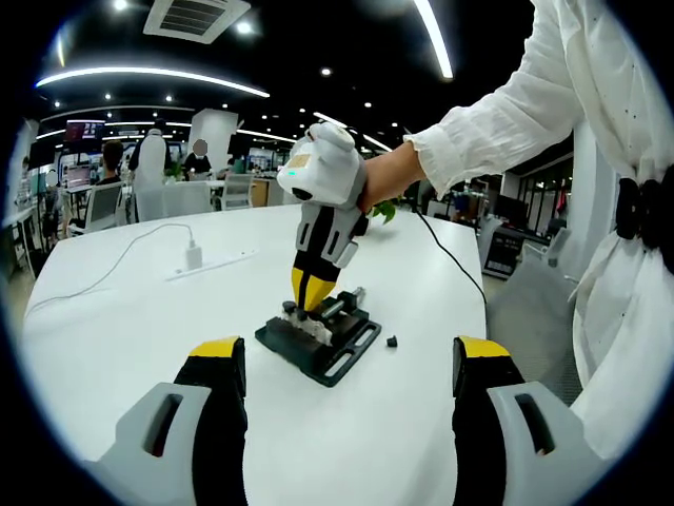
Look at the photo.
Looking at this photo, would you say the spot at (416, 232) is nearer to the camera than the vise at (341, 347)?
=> no
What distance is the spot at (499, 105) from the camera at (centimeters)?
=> 17.5 centimeters
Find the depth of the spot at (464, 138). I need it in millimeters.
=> 206 millimeters
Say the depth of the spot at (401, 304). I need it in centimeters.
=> 43.9 centimeters
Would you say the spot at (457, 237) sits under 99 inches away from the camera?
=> yes
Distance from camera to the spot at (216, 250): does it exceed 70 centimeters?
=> no
